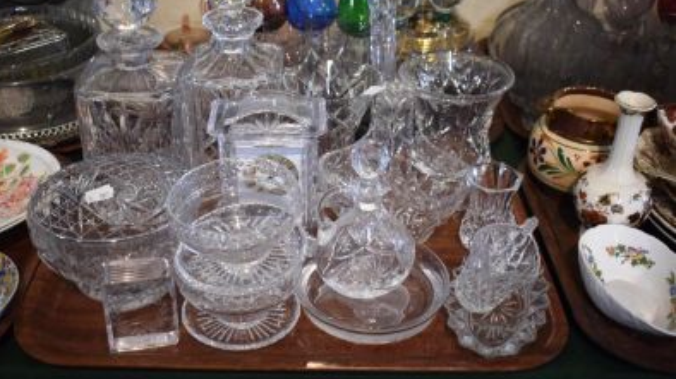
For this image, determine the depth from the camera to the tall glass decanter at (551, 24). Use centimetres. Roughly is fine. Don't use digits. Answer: one hundred fifty-six centimetres
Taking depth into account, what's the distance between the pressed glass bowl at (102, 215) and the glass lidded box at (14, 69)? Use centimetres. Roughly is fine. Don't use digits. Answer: thirty-one centimetres
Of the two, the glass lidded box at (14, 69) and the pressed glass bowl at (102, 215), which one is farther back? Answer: the glass lidded box
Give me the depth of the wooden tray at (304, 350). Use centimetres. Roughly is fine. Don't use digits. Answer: one hundred twenty centimetres
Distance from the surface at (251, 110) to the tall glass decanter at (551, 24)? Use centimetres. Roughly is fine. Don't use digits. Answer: fifty-one centimetres
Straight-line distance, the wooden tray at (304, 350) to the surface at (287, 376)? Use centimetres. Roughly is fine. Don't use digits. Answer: three centimetres
